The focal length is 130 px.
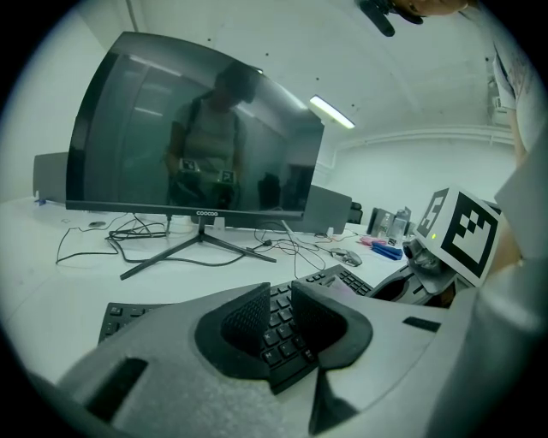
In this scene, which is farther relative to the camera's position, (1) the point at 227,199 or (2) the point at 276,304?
(1) the point at 227,199

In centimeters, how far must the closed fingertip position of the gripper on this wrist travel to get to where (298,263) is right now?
25.1

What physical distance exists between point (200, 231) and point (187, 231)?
113mm

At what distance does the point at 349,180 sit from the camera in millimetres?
3223

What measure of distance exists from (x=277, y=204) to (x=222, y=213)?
0.16m

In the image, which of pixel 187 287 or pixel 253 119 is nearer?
pixel 187 287

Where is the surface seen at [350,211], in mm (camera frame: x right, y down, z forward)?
(1669, -166, 2761)

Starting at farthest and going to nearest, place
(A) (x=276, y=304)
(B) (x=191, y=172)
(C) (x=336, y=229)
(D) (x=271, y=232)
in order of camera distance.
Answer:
(C) (x=336, y=229), (D) (x=271, y=232), (B) (x=191, y=172), (A) (x=276, y=304)

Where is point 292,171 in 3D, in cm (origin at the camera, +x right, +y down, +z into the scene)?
(4.1, -13.9, 36.5)

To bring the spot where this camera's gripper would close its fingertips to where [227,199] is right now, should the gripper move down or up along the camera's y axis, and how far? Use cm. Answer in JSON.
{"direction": "up", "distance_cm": 9.6}

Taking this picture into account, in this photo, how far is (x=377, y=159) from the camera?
2.56 meters

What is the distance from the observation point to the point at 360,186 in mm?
2954

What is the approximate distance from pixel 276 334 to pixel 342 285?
9.6 cm

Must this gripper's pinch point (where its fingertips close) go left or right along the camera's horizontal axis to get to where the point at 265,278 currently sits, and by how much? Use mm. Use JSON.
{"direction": "left", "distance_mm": 34}

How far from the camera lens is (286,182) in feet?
1.20

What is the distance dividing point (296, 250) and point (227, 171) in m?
0.33

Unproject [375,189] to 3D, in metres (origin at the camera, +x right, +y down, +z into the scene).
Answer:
(2.311, -0.703, 2.622)

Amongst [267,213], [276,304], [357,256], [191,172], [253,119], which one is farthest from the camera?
[357,256]

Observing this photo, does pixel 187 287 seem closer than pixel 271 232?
Yes

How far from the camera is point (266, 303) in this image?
0.10 meters

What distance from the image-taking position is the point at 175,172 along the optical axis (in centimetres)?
19.3

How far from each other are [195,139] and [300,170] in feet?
0.95

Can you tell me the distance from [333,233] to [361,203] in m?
2.88

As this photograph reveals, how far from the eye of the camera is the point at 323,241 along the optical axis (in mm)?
590

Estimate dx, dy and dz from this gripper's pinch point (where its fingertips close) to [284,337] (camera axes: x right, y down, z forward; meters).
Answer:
(-0.001, 0.079, 0.004)

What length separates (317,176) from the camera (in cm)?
375.1

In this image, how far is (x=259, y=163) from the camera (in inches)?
11.61
